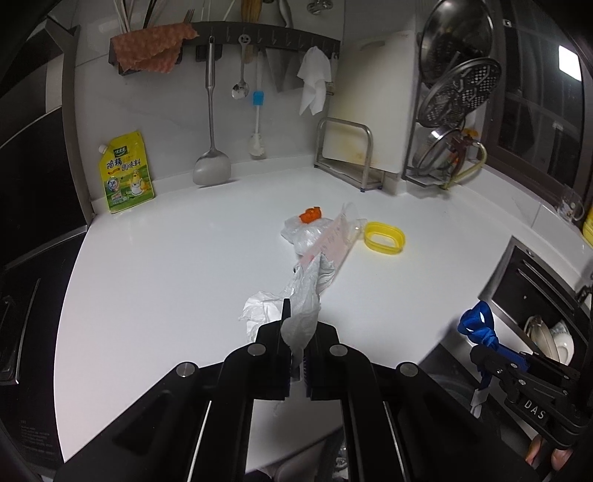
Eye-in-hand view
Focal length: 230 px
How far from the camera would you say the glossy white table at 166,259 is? 30.4 centimeters
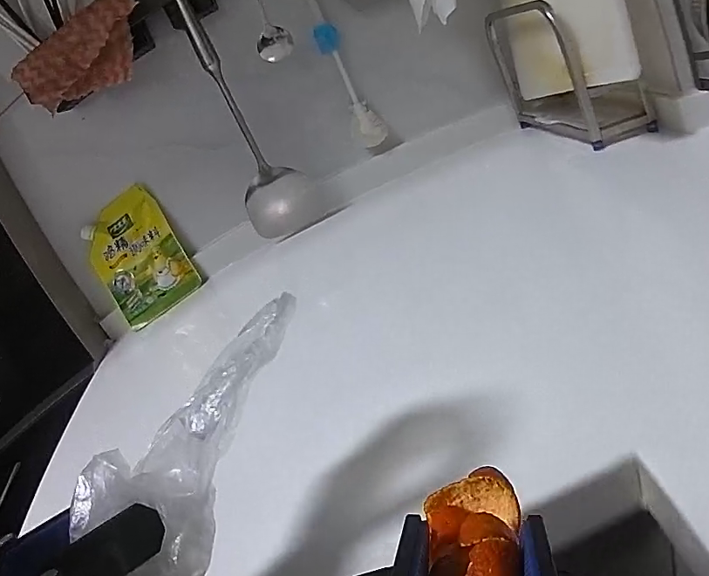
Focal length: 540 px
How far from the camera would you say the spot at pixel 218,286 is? 68.8 centimeters
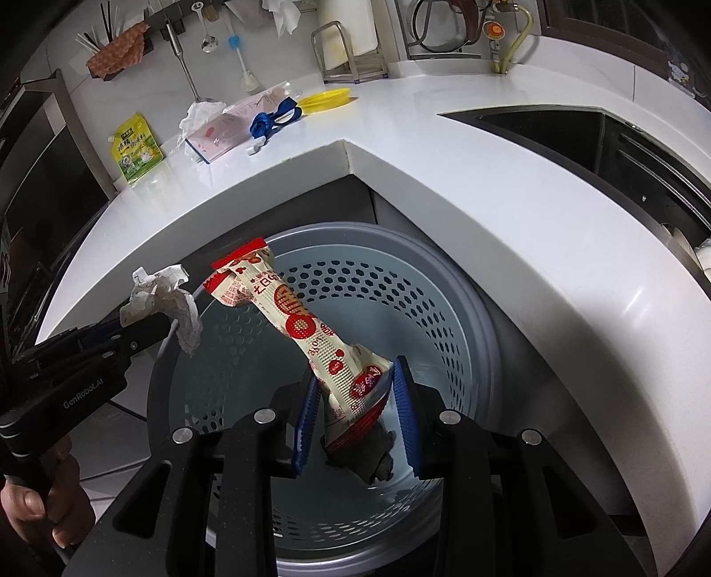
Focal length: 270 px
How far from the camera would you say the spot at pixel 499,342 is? 14.0 centimeters
